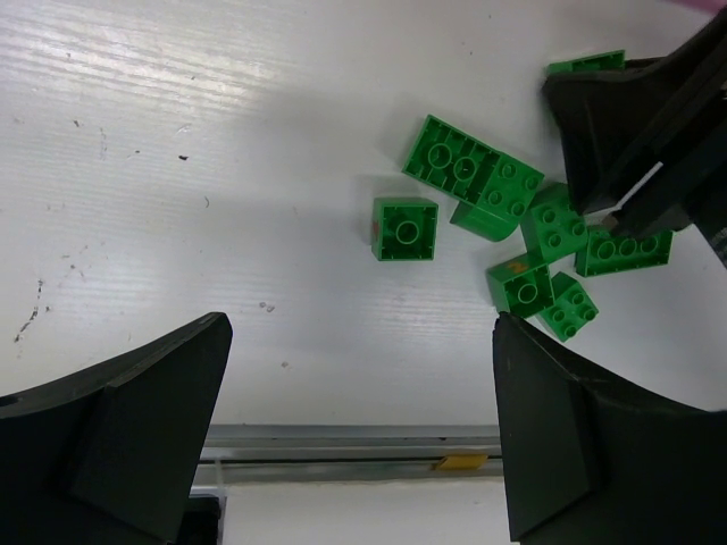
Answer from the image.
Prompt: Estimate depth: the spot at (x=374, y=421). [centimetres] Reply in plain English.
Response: The spot at (x=374, y=421) appears at a camera distance of 30.6 cm.

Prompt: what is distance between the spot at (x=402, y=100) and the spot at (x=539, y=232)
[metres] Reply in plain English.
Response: The Euclidean distance from the spot at (x=402, y=100) to the spot at (x=539, y=232) measures 0.109 m.

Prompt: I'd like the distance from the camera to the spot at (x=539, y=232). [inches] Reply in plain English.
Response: The camera is separated from the spot at (x=539, y=232) by 10.2 in.

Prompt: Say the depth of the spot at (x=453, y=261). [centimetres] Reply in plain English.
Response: The z-distance from the camera to the spot at (x=453, y=261) is 27.6 cm.

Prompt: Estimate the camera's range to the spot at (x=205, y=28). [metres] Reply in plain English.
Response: The spot at (x=205, y=28) appears at a camera distance of 0.208 m.

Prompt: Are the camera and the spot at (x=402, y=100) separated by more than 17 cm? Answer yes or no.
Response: yes

